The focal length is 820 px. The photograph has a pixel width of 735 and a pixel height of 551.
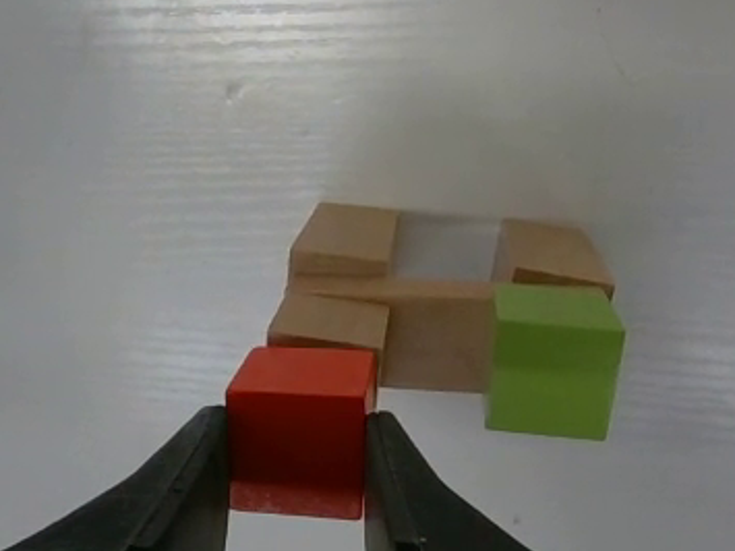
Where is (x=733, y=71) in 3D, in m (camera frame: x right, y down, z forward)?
(0.099, -0.055, 0.226)

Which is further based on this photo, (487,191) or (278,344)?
(487,191)

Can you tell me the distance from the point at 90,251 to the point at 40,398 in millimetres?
60

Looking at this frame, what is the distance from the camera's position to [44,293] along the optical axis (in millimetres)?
266

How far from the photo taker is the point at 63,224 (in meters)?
0.26

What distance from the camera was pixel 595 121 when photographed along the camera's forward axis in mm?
234

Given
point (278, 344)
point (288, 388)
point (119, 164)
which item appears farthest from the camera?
point (119, 164)

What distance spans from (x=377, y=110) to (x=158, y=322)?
9.9 centimetres

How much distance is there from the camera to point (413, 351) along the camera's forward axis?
19.1 centimetres

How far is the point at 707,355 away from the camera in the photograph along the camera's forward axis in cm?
25.1

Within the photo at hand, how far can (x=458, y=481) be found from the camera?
27.3 cm

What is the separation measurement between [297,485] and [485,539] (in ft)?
0.21

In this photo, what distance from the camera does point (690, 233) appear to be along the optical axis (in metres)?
0.24

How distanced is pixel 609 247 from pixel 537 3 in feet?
0.24

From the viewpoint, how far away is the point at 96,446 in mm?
282

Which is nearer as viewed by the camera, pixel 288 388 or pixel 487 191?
pixel 288 388

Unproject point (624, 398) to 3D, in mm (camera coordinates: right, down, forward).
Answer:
(81, 39, 258)

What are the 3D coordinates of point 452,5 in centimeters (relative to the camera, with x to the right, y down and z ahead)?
(2.3, -7.4, 22.8)

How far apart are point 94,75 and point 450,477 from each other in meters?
0.17

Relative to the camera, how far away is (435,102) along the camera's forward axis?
23.6 centimetres

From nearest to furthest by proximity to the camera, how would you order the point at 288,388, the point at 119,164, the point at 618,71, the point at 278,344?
the point at 288,388 → the point at 278,344 → the point at 618,71 → the point at 119,164

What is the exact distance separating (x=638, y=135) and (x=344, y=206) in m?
0.09

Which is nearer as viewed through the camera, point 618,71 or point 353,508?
point 353,508
